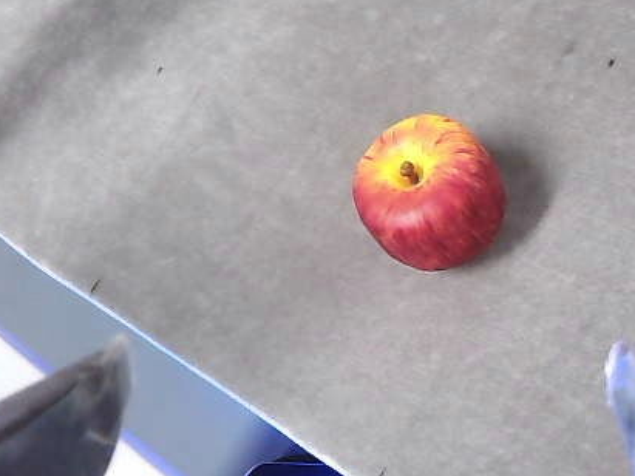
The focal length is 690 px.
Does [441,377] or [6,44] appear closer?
[441,377]

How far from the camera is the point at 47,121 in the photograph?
527 millimetres

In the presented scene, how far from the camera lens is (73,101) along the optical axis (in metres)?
0.52

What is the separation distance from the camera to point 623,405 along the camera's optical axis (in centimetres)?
12.5

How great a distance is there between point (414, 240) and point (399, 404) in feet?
0.28

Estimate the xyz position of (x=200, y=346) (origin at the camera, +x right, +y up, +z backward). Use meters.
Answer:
(-0.066, -0.062, -0.403)

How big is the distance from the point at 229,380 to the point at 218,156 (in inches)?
5.74

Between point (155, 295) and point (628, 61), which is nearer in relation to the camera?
point (628, 61)

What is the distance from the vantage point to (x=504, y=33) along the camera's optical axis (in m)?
0.40

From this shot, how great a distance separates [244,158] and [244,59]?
78 millimetres

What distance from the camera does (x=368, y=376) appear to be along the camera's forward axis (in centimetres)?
35.6

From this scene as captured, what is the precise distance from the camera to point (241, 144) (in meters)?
0.45

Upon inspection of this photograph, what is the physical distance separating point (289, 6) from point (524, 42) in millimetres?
167

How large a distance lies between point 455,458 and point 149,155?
0.920 ft

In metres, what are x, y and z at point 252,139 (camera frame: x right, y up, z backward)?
(-0.041, 0.062, -0.445)

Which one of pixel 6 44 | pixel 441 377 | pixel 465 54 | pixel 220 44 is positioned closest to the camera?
pixel 441 377

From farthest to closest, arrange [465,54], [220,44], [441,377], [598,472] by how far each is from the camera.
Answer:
[220,44] → [465,54] → [441,377] → [598,472]

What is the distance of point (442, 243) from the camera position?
0.31 meters

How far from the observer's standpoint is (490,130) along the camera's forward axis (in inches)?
15.01

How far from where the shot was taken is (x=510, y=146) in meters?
0.37

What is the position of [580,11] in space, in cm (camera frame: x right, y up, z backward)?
(15.0, 13.0, -38.7)

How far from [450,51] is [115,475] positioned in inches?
12.03

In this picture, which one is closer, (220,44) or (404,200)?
(404,200)
